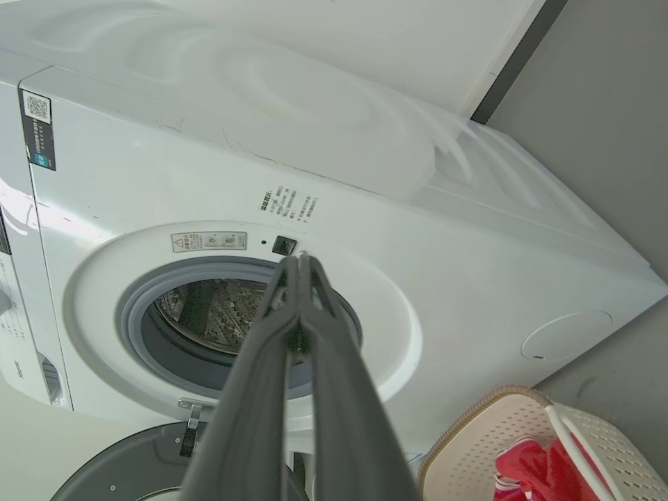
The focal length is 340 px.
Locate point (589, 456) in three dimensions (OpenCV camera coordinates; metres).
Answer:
(0.261, 0.211, 0.371)

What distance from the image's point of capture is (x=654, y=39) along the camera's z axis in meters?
0.556

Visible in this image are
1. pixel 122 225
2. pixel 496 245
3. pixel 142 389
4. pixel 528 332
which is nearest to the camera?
pixel 122 225

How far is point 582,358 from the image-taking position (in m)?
0.545

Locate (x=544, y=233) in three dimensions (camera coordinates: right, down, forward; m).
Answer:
(0.230, -0.019, 0.402)

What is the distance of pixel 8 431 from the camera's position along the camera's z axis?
97.5 centimetres

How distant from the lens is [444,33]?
2.524 feet

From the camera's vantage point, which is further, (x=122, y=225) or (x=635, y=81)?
(x=635, y=81)

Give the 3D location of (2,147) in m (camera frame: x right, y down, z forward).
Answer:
(-0.284, -0.088, 0.255)

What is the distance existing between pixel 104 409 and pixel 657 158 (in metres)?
0.964

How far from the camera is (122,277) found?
14.99 inches

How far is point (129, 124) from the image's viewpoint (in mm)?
251

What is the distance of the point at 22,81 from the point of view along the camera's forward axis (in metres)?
0.229

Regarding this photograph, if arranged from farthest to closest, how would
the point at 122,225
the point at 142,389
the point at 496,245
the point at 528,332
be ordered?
the point at 142,389 > the point at 528,332 > the point at 496,245 > the point at 122,225

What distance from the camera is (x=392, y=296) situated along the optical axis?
0.426m

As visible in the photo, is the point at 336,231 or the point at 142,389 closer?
the point at 336,231

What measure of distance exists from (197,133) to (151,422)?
1.898 feet

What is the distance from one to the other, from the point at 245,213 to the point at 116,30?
29.9 cm

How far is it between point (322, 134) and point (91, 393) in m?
0.561

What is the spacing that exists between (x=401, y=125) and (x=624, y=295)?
0.359 m

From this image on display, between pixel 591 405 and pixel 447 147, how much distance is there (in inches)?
16.68

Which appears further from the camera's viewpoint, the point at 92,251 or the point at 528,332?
the point at 528,332

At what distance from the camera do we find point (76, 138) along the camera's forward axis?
0.834 ft
